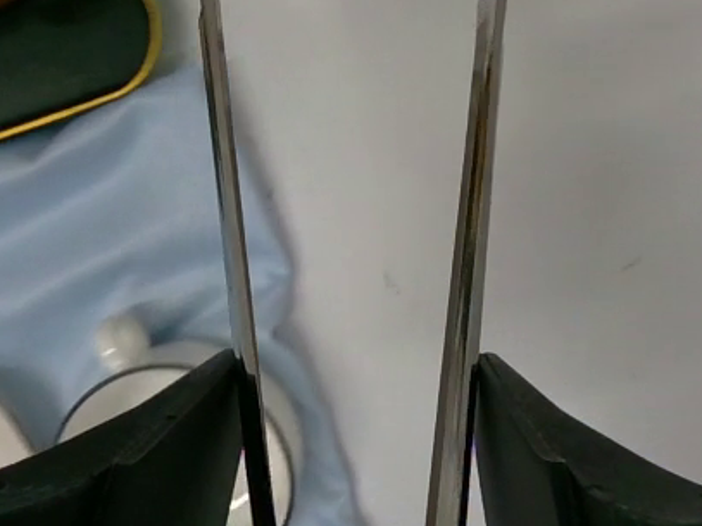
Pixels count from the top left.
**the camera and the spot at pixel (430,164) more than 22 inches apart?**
no

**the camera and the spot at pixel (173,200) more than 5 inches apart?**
yes

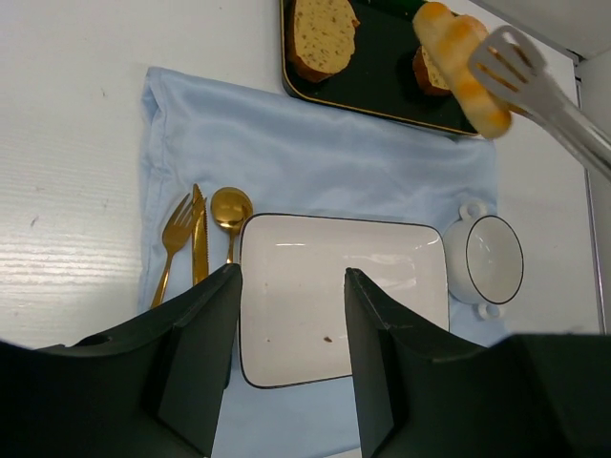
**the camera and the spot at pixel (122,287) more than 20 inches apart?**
no

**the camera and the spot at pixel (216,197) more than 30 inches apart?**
no

